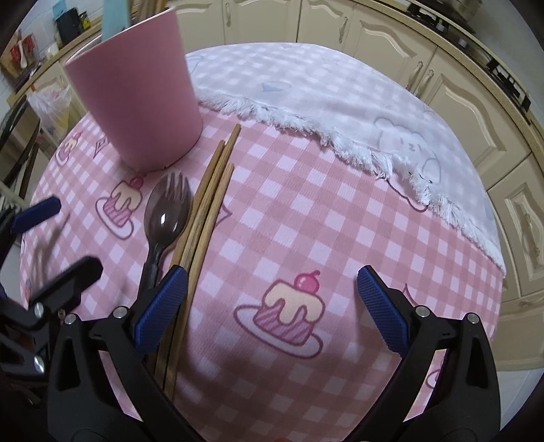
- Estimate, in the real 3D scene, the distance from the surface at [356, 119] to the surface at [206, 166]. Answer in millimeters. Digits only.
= 139
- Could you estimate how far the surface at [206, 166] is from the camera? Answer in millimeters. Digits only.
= 148
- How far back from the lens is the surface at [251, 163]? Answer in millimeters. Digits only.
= 149
